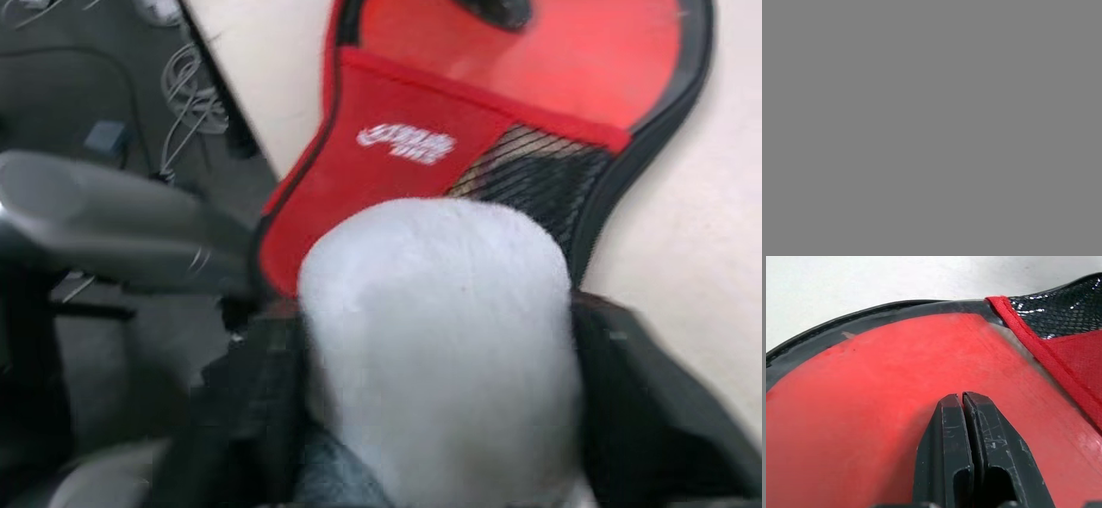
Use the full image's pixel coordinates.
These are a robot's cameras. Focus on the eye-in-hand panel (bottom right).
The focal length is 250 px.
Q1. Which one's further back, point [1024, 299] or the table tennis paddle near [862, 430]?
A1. point [1024, 299]

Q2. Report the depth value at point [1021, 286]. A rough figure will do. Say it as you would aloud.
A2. twenty-one centimetres

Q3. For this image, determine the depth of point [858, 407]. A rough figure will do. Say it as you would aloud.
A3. eleven centimetres

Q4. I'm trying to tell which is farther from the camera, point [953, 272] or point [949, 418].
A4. point [953, 272]

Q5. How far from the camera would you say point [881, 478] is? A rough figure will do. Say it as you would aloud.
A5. nine centimetres

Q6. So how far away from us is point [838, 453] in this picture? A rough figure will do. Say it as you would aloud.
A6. nine centimetres

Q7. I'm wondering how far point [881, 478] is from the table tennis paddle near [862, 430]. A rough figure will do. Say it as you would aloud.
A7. two centimetres

